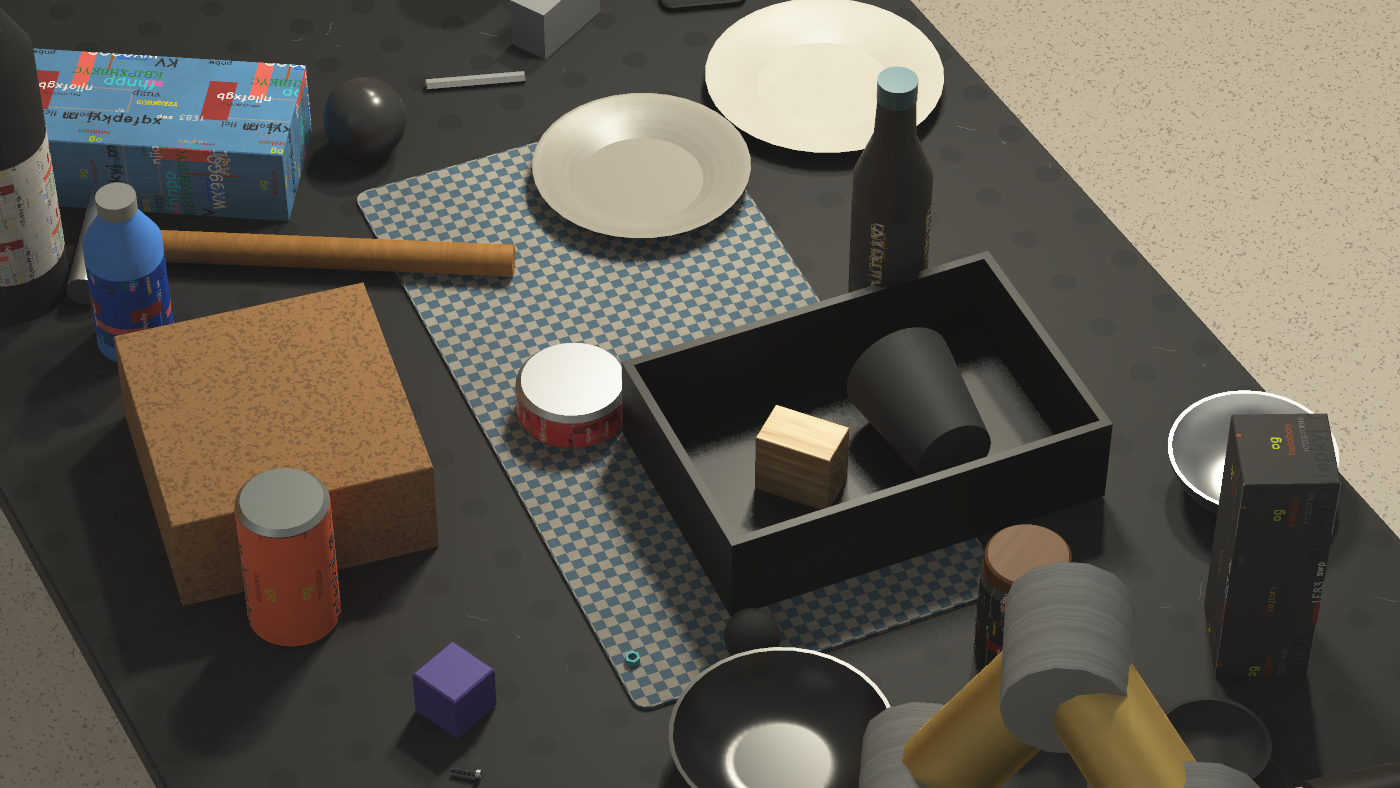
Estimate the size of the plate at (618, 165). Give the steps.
Actual size ≈ 17.3 cm
Opposite edges: (532, 165), (750, 165)
Apparent size = 750 − 532 = 218 px
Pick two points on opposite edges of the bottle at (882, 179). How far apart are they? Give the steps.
Actual size ≈ 5.9 cm
Opposite edges: (853, 178), (932, 182)
Apparent size = √((932 − 853)² + (182 − 178)²) = 79 px
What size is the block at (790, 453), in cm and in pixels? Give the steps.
Actual size ≈ 7.0 cm
Opposite edges: (756, 443), (847, 472)
Apparent size = √((847 − 756)² + (472 − 443)²) = 96 px
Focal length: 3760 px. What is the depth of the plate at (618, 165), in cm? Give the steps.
Depth = focal length × actual size ÷ apparent size = 3760 × 17.3 ÷ 218 = 298.4 cm
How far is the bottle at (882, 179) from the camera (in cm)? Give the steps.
Depth = focal length × actual size ÷ apparent size = 3760 × 5.9 ÷ 79 = 280.8 cm
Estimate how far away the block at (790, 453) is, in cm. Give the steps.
Depth = focal length × actual size ÷ apparent size = 3760 × 7.0 ÷ 96 = 274.2 cm
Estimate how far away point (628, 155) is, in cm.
302.4
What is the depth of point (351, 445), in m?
2.69
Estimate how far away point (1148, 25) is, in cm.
437.9
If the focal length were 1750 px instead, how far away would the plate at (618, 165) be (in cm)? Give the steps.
Depth = focal length × actual size ÷ apparent size = 1750 × 17.3 ÷ 218 = 138.9 cm
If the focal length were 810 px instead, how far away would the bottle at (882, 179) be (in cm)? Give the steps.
Depth = focal length × actual size ÷ apparent size = 810 × 5.9 ÷ 79 = 60.5 cm
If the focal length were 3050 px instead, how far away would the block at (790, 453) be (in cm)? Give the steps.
Depth = focal length × actual size ÷ apparent size = 3050 × 7.0 ÷ 96 = 222.4 cm
